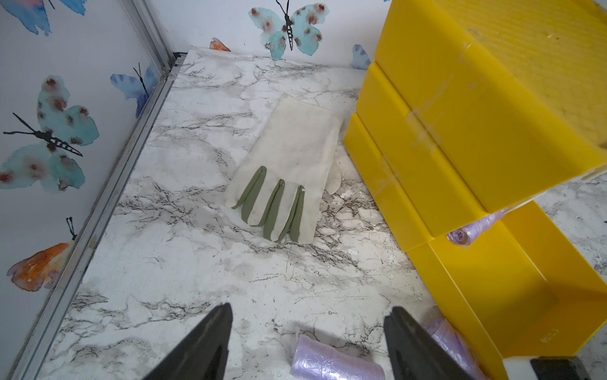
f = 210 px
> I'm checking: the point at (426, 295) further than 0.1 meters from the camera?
yes
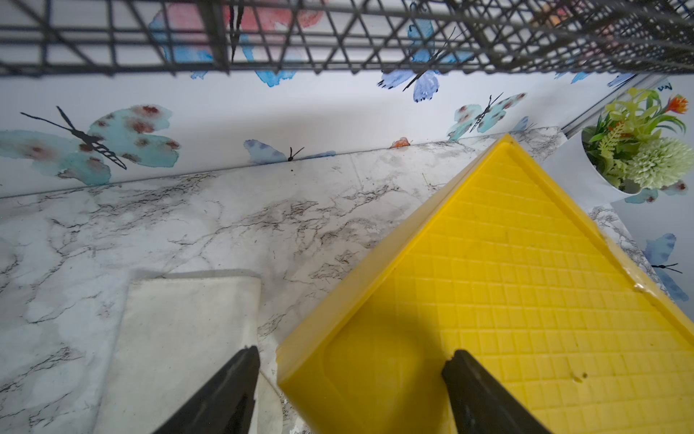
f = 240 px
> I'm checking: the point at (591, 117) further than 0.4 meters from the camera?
yes
